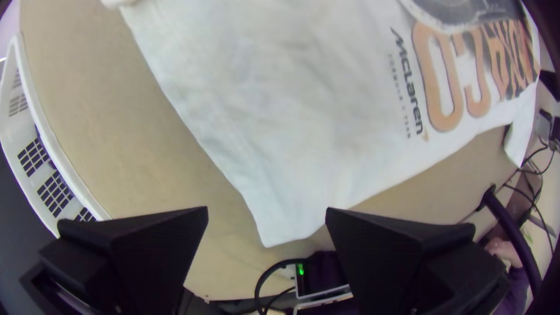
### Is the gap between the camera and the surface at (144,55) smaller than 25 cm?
yep

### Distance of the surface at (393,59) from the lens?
approx. 11.3 cm

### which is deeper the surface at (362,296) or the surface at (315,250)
the surface at (315,250)

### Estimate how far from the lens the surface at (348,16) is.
approx. 9.7 cm

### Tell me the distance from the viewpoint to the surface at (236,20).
approx. 10.2 cm

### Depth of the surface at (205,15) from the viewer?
approx. 9.9 cm

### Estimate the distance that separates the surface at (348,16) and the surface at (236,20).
approx. 7.2 cm

